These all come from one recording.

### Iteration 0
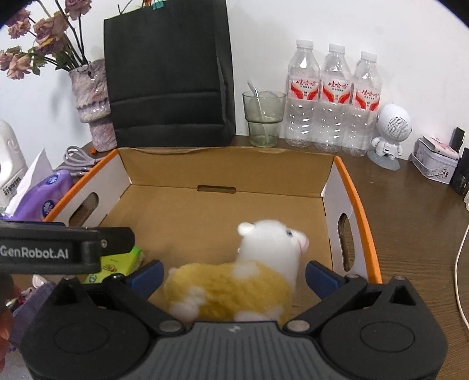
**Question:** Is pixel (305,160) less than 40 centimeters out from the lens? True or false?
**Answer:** true

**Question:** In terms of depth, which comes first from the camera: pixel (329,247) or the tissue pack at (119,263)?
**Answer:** tissue pack at (119,263)


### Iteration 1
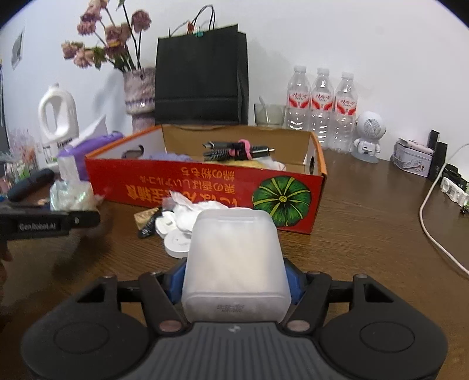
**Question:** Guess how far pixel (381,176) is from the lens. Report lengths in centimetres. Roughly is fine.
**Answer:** 40

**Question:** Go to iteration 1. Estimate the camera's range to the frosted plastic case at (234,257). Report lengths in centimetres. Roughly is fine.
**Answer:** 11


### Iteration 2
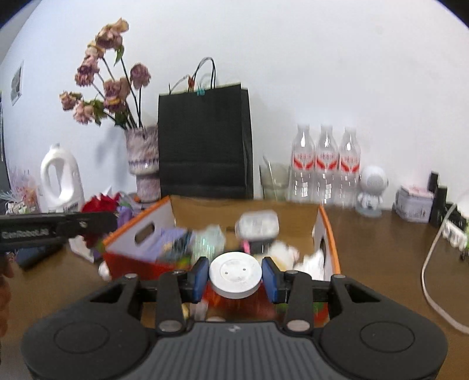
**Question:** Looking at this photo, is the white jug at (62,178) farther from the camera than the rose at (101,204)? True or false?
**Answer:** true

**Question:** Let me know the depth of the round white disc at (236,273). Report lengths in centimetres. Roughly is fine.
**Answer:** 12

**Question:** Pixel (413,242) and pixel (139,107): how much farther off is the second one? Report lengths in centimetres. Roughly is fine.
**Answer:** 16

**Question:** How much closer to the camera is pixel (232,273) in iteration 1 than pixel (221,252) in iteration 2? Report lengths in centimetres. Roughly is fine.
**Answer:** 22

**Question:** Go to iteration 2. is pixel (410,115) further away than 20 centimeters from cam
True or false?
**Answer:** true


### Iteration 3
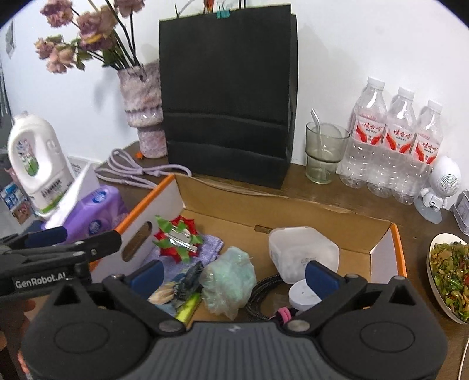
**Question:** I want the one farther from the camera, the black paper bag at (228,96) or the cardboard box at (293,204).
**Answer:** black paper bag

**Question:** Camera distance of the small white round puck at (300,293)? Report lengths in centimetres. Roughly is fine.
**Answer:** 18

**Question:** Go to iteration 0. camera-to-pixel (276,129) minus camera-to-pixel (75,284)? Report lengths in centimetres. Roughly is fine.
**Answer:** 34

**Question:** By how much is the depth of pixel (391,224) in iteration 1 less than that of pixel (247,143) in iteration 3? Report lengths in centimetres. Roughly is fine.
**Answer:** 13

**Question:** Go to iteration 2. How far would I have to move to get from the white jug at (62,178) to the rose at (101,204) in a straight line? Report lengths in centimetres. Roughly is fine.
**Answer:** 42

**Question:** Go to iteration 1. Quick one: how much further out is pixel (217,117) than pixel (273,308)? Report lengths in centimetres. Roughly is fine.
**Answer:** 42

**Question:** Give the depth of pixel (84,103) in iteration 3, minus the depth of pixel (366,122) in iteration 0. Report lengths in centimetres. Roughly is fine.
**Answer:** 29

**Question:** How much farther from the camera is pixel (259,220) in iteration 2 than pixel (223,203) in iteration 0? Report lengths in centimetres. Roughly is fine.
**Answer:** 5

